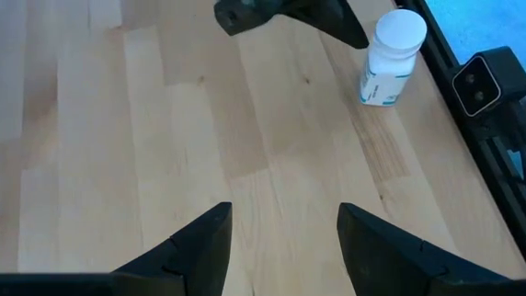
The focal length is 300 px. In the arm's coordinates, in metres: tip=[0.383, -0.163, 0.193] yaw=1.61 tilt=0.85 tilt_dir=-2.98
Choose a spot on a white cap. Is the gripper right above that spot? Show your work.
White cap: pixel (401, 27)
Spot straight below the gripper: (298, 284)
Gap right in the picture ≈ 0.097 m
Gap up in the picture ≈ 0.177 m
Picture right, in the arm's axes = (cos(yaw), sin(yaw)) = (cos(1.61), sin(1.61)) = (-0.039, 0.999)
Picture up, in the arm's axes = (-sin(yaw), cos(yaw)) = (-0.999, -0.039)
Move = gap right · picture right + gap up · picture up = 0.097 · (-0.039, 0.999) + 0.177 · (-0.999, -0.039) = (-0.181, 0.090) m
Target = tip + move = (0.383, -0.163) + (-0.181, 0.090) = (0.202, -0.073) m
Distance to move = √((-0.181)² + 0.090²) = 0.202 m
Lined up (within 0.02 m)? 0.202 ≥ 0.02, so no
